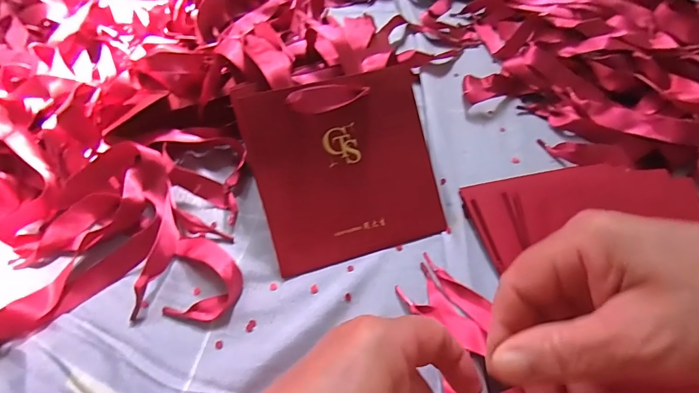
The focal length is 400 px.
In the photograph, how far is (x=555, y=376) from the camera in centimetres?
15.0

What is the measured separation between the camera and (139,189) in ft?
1.069

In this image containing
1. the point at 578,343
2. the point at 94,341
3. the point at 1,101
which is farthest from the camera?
the point at 1,101

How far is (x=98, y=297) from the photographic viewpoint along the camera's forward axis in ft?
0.969

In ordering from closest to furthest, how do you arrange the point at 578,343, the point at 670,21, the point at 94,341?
the point at 578,343 < the point at 94,341 < the point at 670,21

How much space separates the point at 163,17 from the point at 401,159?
31.8 cm

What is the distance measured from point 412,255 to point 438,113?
17.2 cm

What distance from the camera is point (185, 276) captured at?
0.302 meters

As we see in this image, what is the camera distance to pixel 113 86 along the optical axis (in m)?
0.361

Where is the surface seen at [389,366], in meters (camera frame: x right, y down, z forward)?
(0.016, 0.070, 0.162)

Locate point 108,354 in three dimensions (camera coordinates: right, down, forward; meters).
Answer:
(-0.162, 0.106, 0.266)

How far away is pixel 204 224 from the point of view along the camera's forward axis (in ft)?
1.066

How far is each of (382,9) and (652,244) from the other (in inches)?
20.75

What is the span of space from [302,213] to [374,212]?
2.24 inches

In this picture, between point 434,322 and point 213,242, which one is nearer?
point 434,322

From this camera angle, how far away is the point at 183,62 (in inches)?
15.12

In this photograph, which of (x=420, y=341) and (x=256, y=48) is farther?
(x=256, y=48)

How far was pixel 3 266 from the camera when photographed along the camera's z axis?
0.303 m

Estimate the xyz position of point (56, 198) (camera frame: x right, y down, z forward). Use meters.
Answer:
(-0.243, 0.002, 0.328)

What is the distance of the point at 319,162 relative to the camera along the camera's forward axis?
1.011 feet

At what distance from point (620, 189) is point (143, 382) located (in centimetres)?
38.0

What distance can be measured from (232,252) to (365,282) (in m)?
0.109

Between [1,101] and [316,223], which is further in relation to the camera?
[1,101]
